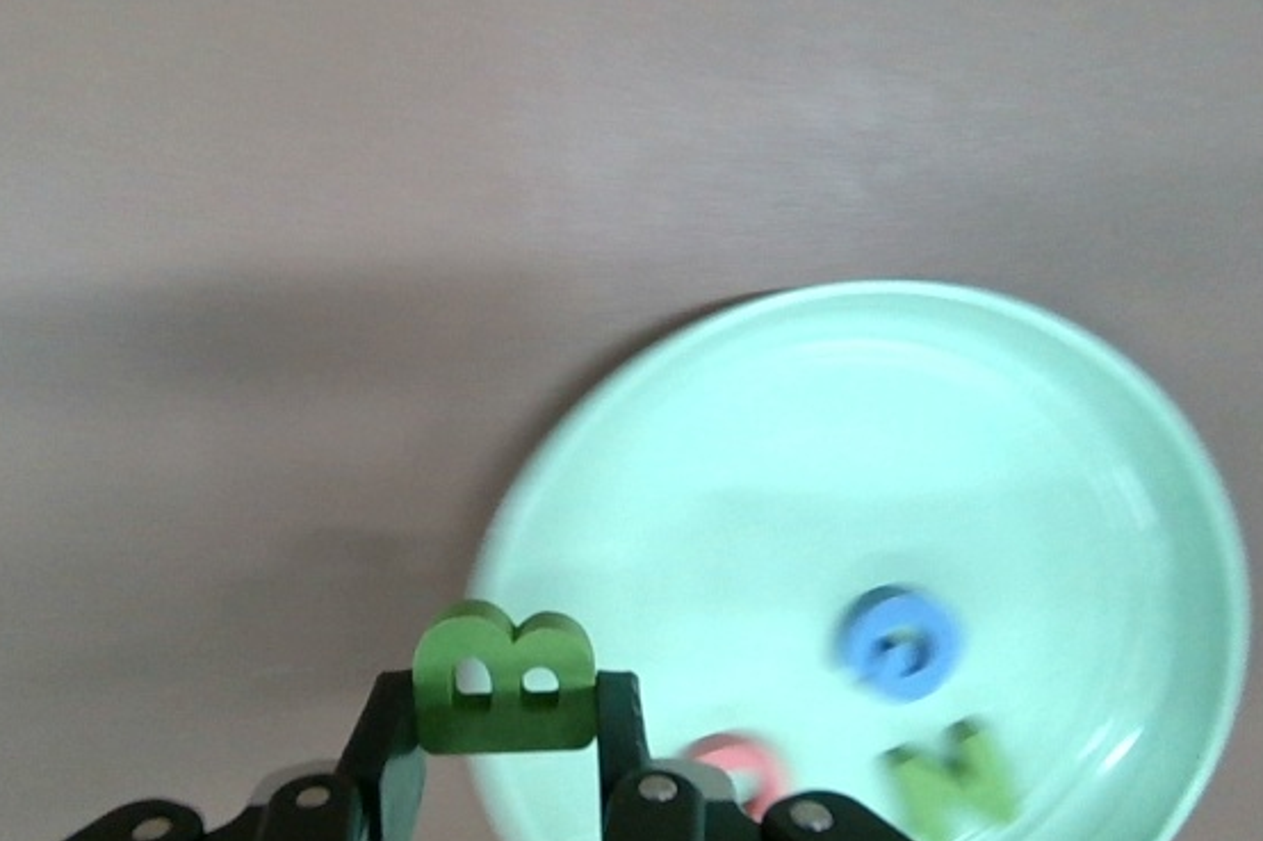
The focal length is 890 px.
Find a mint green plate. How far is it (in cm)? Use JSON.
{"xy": [824, 445], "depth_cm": 23.5}
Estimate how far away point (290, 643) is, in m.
0.24
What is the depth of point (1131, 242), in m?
0.23
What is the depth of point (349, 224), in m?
0.23
